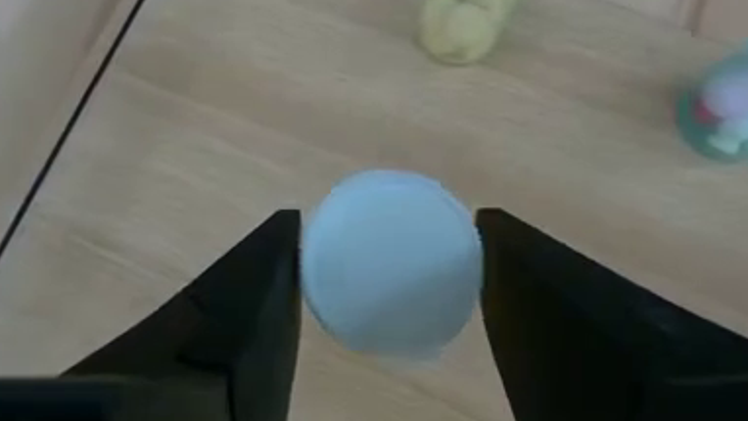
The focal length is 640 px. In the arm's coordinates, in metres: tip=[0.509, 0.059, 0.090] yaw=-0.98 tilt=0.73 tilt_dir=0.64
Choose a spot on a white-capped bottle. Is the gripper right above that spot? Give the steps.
White-capped bottle: at (390, 263)
Spot straight below the gripper: (403, 242)
Gap right in the picture ≈ -0.003 m
Gap up in the picture ≈ -0.006 m
Picture right, in the arm's axes = (cos(yaw), sin(yaw)) = (cos(-0.98), sin(-0.98)) = (0.557, -0.830)
Picture up, in the arm's axes = (-sin(yaw), cos(yaw)) = (0.830, 0.557)
Move = gap right × picture right + gap up × picture up = -0.003 × (0.557, -0.830) + (-0.006) × (0.830, 0.557) = (-0.007, -0.001) m
Goal = tip + move = (0.509, 0.059) + (-0.007, -0.001) = (0.502, 0.058) m
Distance to move = √((-0.007)² + (-0.001)²) = 0.007 m
Lined up (within 0.02 m)? 0.007 < 0.02, so yes
